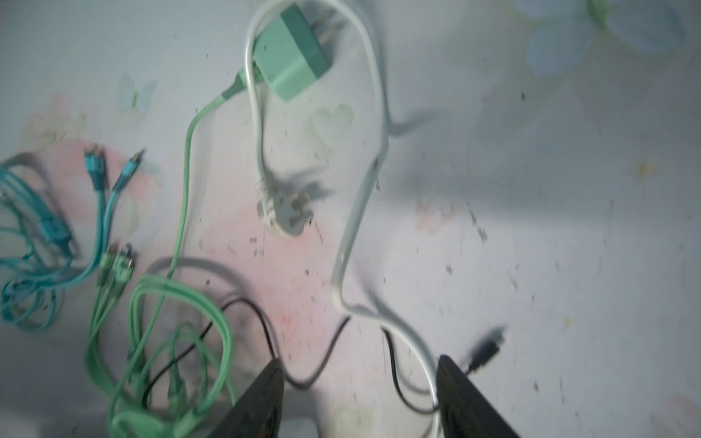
Input: What depth does the camera see pixel (538, 403) at?
Output: Looking through the camera, pixel (538, 403) is about 16.6 cm away.
Input: What depth does the camera see pixel (462, 275) at?
Output: Looking through the camera, pixel (462, 275) is about 17.5 cm away.
Input: What depth does the camera see pixel (372, 54) at?
Output: Looking through the camera, pixel (372, 54) is about 18.8 cm away.
Input: What depth does the camera see pixel (459, 242) at?
Output: Looking through the camera, pixel (459, 242) is about 17.6 cm away.
Input: What depth does the camera see pixel (86, 372) at?
Output: Looking through the camera, pixel (86, 372) is about 23.9 cm away.
Input: What depth does the camera see pixel (206, 191) at?
Output: Looking through the camera, pixel (206, 191) is about 21.6 cm away.
